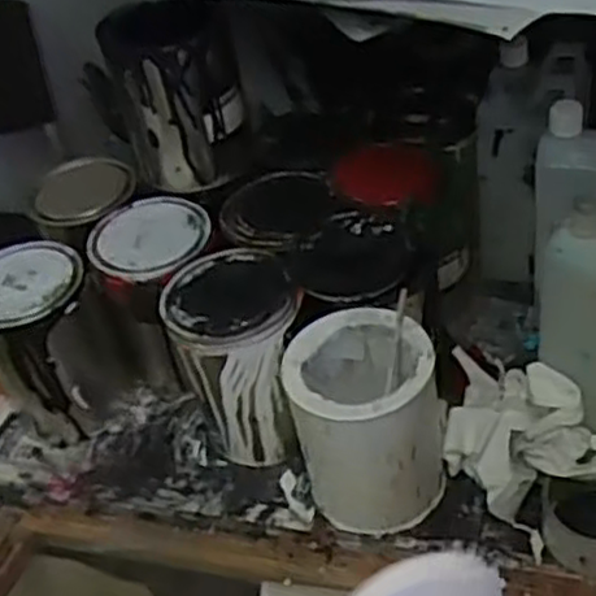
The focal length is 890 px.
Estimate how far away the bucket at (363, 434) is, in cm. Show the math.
Opposite edges: (365, 307), (365, 534)
Actual size: about 18.1 cm
Apparent size = 534 - 307 = 227 px
Depth = focal length * actual size / apparent size = 890 * 18.1 / 227 = 71.0 cm
